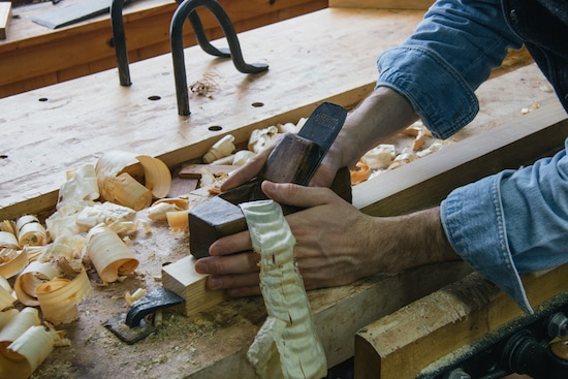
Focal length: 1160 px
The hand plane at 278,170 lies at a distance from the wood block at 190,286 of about 0.16m.
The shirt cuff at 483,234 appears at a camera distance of 1.10m.
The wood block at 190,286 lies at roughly 1.07m from the camera.
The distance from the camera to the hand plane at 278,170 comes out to 1.16m.
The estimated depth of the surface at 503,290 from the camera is 1.11m.
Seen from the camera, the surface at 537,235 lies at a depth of 1.09m.
